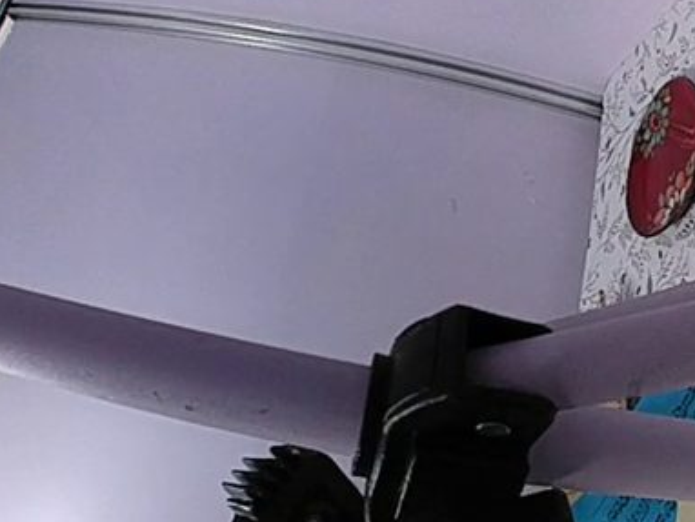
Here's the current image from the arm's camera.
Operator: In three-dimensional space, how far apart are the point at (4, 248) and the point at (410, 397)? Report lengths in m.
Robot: 0.885
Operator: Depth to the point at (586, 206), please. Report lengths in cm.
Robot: 82.9
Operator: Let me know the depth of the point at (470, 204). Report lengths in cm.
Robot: 83.0
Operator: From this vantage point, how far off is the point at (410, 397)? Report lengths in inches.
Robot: 4.3
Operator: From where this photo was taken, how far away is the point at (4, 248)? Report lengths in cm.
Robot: 82.4
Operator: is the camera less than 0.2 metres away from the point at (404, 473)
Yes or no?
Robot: yes
